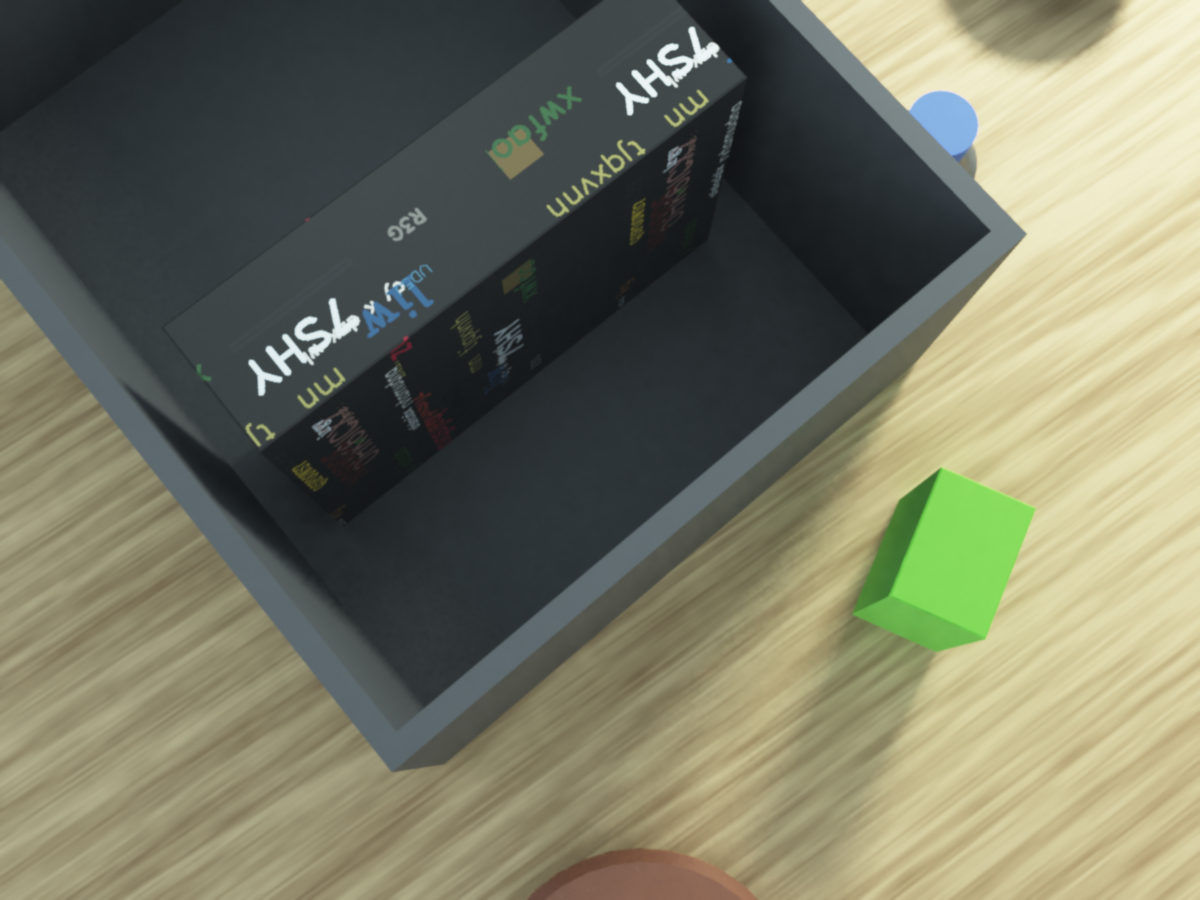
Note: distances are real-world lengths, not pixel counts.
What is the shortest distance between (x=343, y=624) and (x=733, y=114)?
0.870 ft

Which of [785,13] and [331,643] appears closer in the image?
[331,643]

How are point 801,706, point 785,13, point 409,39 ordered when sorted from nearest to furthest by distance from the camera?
1. point 785,13
2. point 801,706
3. point 409,39

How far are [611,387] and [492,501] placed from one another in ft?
0.265

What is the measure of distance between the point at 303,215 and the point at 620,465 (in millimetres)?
204

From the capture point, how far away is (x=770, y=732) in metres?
0.619

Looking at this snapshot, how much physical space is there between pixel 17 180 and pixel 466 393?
0.890ft

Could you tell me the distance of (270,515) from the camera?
635mm

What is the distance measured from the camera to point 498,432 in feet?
2.117

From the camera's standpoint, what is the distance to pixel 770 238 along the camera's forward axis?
0.668m

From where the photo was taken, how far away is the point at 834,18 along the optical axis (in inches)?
27.50

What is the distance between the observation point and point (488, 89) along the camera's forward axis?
50.2 cm

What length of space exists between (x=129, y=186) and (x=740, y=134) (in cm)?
30.8

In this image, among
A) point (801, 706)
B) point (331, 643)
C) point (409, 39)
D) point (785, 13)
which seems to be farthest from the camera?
point (409, 39)

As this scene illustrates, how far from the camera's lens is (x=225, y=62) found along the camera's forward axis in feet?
2.251

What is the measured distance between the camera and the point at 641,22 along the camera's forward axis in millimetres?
508

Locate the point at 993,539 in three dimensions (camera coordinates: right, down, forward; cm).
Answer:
(16.5, 3.8, 55.8)

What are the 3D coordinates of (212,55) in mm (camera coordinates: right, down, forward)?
(-201, -204, 687)

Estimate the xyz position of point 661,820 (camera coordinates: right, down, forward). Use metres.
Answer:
(0.028, 0.170, 0.610)

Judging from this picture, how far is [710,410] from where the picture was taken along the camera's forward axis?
0.649 m

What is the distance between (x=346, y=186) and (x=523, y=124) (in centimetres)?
20.0

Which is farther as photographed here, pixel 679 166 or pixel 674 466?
pixel 674 466

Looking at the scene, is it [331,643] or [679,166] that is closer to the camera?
[331,643]
